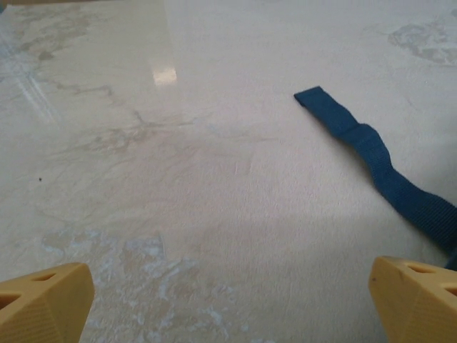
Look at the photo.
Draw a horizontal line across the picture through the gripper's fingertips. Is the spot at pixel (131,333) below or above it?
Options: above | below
below
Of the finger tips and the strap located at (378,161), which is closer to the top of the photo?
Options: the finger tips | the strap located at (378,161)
the strap located at (378,161)
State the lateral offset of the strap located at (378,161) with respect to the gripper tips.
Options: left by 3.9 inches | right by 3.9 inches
right by 3.9 inches
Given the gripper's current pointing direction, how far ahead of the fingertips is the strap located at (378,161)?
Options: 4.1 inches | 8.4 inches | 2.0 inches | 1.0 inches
4.1 inches
